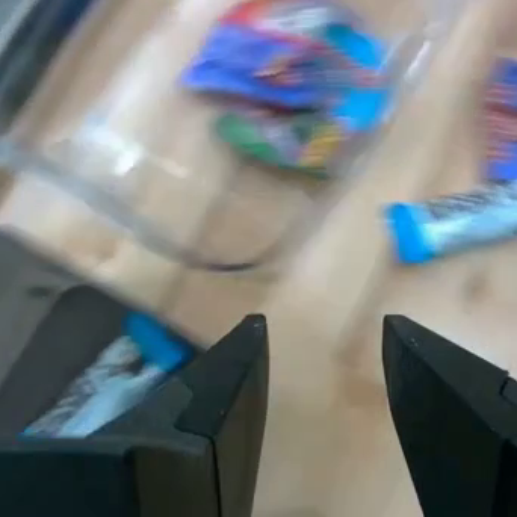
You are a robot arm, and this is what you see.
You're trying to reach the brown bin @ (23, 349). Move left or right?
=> Left.
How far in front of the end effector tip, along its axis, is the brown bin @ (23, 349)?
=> Around 5.1 in.
